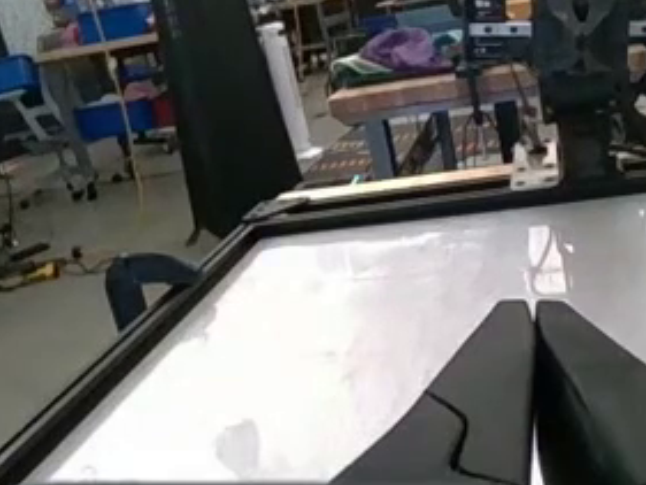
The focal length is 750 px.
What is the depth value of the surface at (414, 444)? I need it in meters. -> About 0.064m
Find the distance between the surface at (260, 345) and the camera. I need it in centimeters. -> About 59.1cm
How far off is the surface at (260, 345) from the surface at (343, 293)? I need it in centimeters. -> About 9.4cm
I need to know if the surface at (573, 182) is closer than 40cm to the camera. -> No
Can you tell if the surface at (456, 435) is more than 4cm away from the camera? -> Yes
